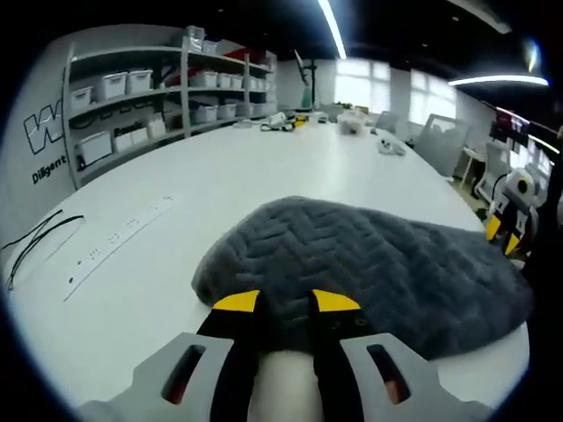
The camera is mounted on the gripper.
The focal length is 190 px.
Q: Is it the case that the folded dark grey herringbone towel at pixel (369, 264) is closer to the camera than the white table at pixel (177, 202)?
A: yes
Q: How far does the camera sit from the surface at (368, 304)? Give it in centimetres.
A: about 11.0 cm
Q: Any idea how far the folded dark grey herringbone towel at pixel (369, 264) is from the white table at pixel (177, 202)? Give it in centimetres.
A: about 29.2 cm
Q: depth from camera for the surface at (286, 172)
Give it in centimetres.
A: about 38.3 cm
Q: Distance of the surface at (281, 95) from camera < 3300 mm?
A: no
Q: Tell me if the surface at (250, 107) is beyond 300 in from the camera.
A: no
